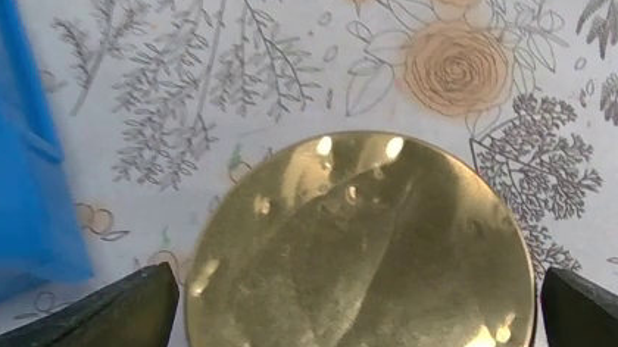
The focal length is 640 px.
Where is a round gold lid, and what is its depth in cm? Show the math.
Position in the image: (361, 291)
Edges: (186, 306), (534, 306)
Apparent size = 534 - 186 = 348 px
Physical size: about 8.0 cm
Distance = focal length * physical size / apparent size = 640 * 8.0 / 348 = 14.7 cm
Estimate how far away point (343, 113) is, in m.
0.234
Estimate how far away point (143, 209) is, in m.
0.225
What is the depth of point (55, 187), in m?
0.192
